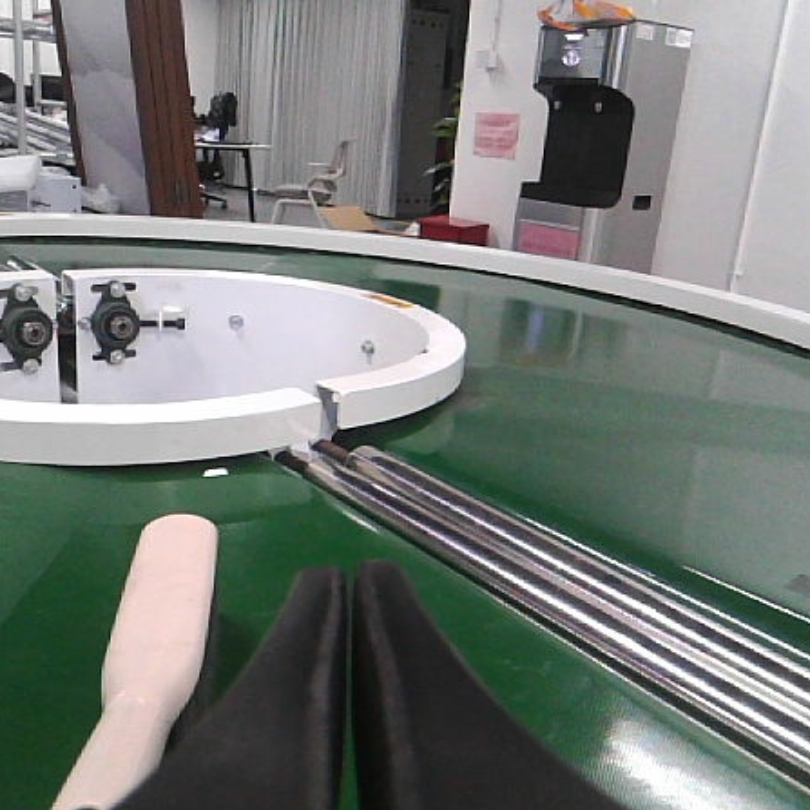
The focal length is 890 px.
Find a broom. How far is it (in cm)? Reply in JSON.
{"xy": [154, 631], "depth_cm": 34.7}
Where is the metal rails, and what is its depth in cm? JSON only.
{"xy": [578, 598], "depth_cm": 50.6}
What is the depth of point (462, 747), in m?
0.07
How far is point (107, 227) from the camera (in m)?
1.62
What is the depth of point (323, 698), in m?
0.09
